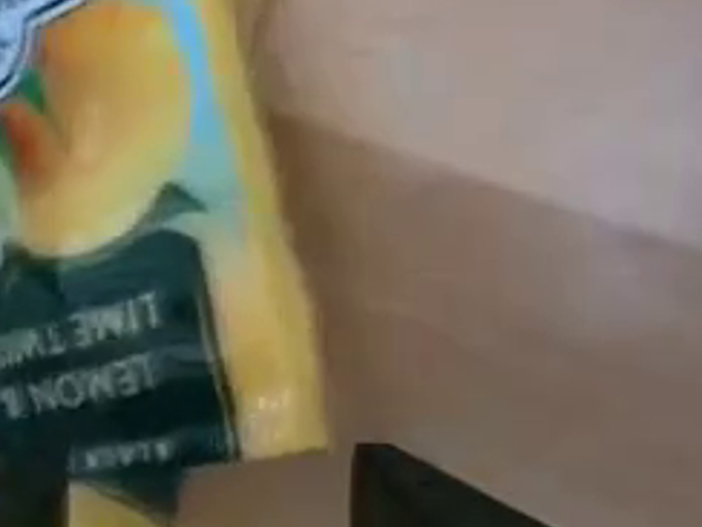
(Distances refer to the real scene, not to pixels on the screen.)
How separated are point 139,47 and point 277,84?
0.018 m

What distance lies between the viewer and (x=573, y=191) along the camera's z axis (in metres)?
0.102

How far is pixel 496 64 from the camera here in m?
0.103

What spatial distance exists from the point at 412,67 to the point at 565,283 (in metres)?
0.028

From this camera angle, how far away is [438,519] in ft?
0.292

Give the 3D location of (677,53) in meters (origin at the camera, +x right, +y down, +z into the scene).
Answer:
(0.029, -0.019, 0.097)

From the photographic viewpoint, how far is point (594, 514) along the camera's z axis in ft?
0.344

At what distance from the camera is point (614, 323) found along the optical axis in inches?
3.99

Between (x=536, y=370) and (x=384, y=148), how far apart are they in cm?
2.9

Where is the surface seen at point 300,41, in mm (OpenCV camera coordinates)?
(-6, -25, 111)

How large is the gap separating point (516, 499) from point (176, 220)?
4.8cm

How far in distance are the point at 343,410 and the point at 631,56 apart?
0.049 m

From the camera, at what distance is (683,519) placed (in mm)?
101

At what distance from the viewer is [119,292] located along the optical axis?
0.106 meters

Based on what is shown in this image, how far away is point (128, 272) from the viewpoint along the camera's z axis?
0.105 meters

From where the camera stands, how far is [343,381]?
0.376 ft

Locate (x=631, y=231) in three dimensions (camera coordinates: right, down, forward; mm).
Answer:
(26, -3, 100)

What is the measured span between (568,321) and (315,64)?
0.039 meters
